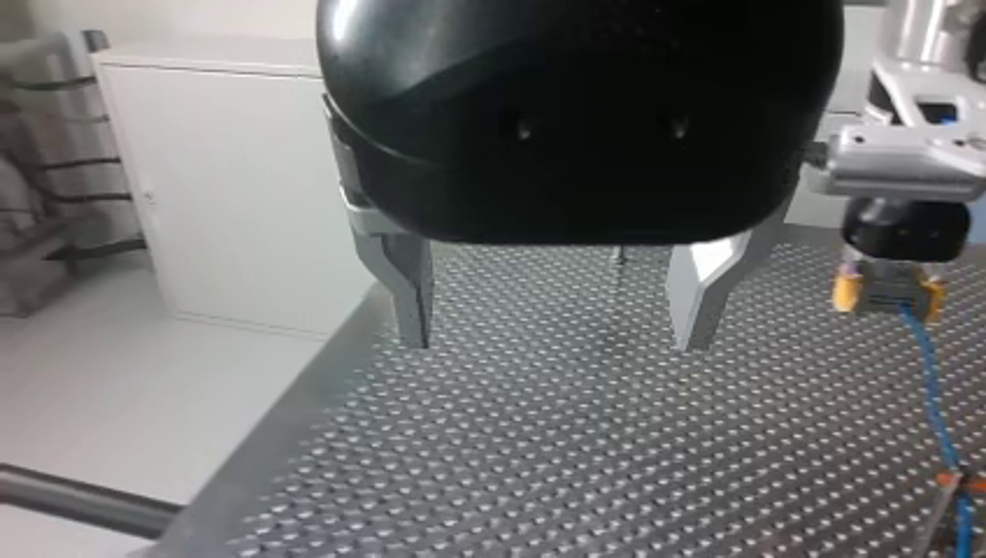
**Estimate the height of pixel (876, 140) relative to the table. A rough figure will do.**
272 mm.

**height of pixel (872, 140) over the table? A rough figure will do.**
272 mm.

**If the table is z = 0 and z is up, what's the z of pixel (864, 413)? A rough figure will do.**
0 mm.

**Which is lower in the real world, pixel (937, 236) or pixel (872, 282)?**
Pixel (872, 282).

